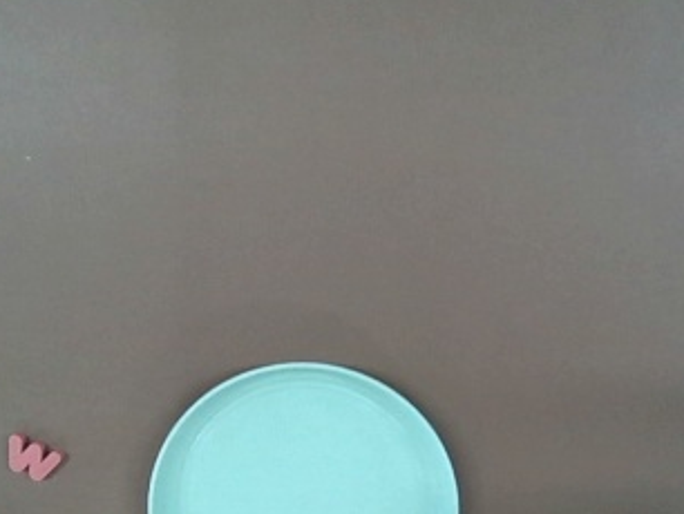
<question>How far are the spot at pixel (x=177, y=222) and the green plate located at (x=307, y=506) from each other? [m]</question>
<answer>0.203</answer>
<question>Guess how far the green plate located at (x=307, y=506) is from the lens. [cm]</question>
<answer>55.8</answer>
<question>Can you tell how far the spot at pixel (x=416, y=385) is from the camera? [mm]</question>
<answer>558</answer>
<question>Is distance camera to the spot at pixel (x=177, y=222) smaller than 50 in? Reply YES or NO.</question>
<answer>YES.</answer>
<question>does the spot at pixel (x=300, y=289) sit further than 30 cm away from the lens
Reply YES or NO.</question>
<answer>YES.</answer>
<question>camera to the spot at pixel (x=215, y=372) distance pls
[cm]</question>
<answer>55.6</answer>
